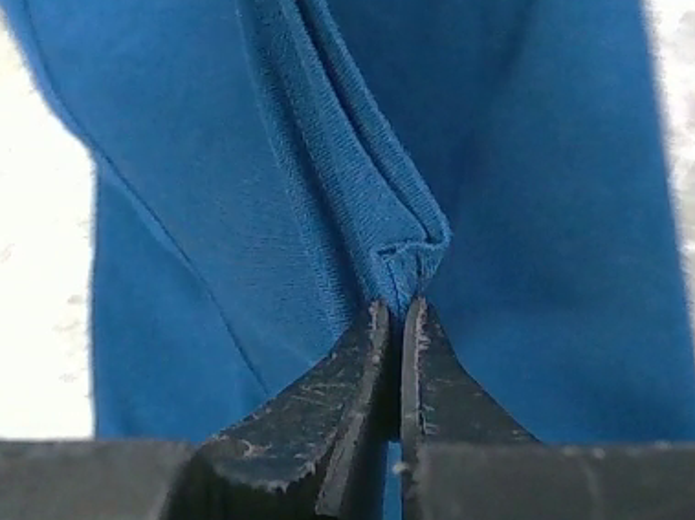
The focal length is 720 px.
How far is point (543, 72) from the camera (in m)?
0.241
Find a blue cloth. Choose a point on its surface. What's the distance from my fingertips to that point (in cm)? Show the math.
Where the fingertips would meet: pixel (399, 322), depth: about 14.9 cm
Blue cloth: pixel (334, 35), depth: about 15.8 cm
Ahead = object depth - fingertip depth = 15.8 - 14.9 = 0.9 cm
Right of the fingertips: about -1.5 cm
Down from the fingertips: about -6.2 cm
Total distance = sqrt(ahead^2 + right^2 + down^2) = sqrt(0.9^2 + (-1.5)^2 + (-6.2)^2) = 6.4 cm
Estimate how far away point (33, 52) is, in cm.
23.8
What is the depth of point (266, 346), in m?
0.230
